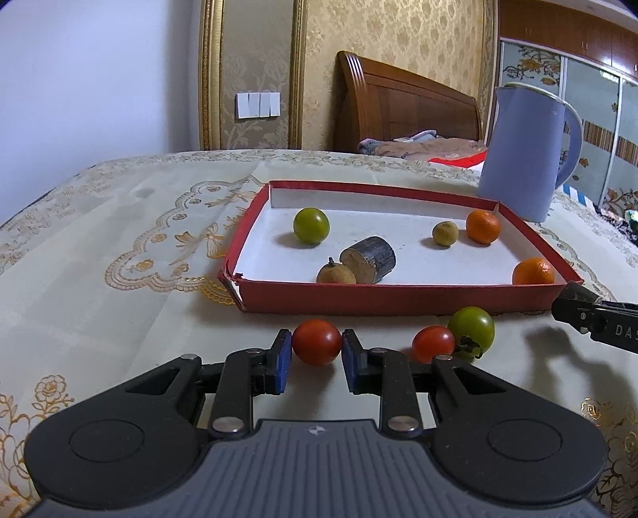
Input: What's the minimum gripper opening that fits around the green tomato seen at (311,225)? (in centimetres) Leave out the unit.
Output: 3.5
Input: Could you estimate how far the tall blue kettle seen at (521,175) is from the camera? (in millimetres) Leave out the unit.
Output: 399
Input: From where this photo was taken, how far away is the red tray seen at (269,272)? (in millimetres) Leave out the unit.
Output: 251
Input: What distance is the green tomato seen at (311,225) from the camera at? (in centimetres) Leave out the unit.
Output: 27.9
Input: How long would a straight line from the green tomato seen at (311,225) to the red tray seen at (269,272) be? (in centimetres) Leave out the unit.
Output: 6.2
